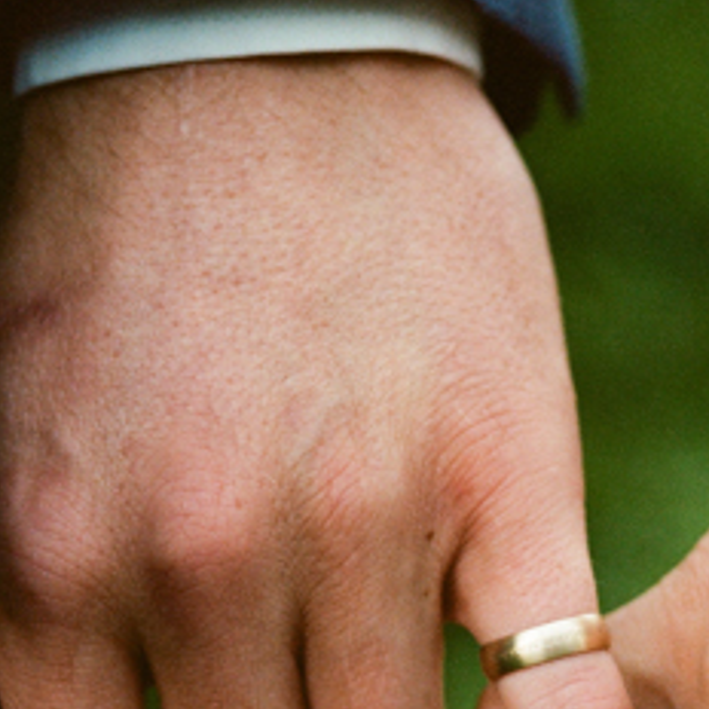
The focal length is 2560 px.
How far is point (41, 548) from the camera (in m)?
0.410
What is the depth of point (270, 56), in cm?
41.7
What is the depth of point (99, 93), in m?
0.421
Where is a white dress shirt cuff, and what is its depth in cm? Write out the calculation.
Position in the image: (252, 22)
Edge pixels: (25, 41), (472, 10)
Span in pixels = √((472 - 25)² + (41 - 10)²) = 448 px
True span ≈ 7.3 cm
Distance from the camera = focal length × true span / span in pixels = 2560 × 7.3 / 448 = 41.7 cm
